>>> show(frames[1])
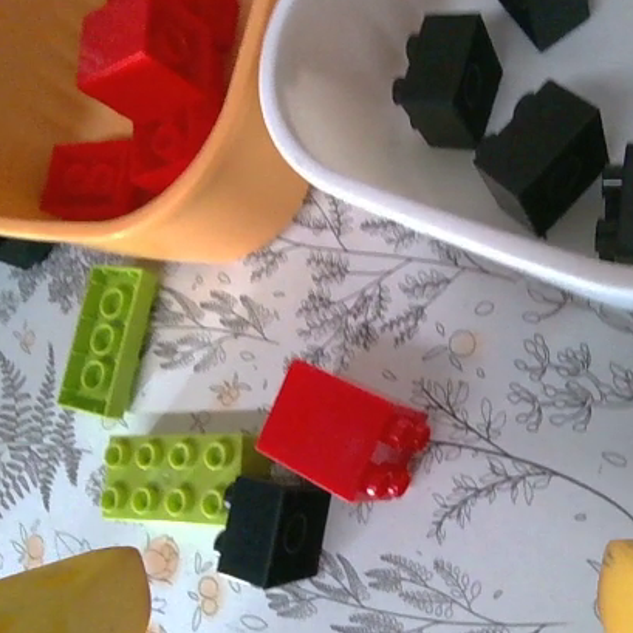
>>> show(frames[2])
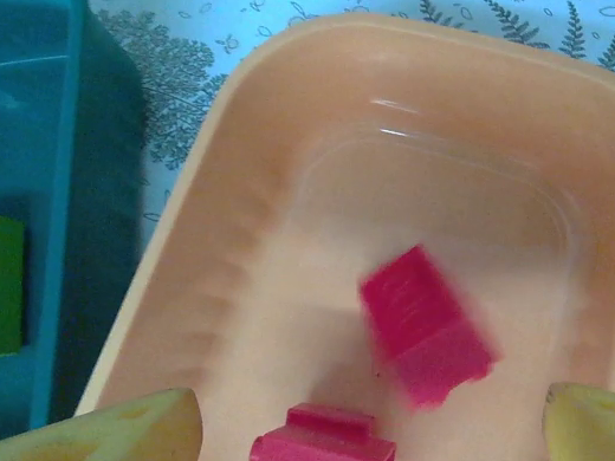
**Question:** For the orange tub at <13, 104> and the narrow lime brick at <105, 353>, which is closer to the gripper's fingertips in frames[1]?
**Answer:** The narrow lime brick

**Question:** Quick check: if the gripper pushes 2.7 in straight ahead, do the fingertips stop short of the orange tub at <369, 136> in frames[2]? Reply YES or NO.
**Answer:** YES

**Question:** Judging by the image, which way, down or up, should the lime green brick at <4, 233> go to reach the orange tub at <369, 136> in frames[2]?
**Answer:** Up

